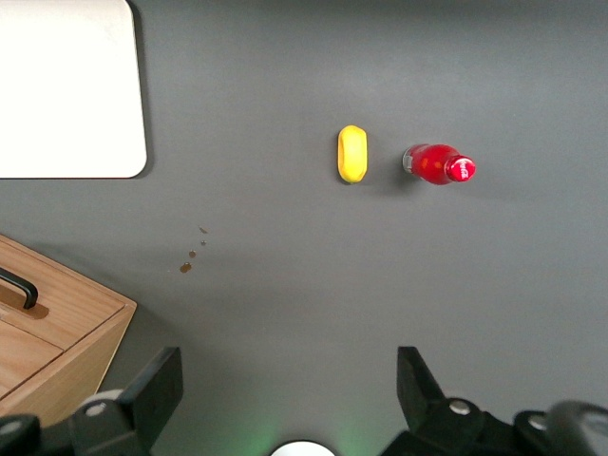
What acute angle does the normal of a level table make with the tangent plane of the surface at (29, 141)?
Approximately 90 degrees.
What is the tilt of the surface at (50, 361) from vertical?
Approximately 2 degrees.
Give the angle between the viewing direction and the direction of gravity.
Approximately 13 degrees.
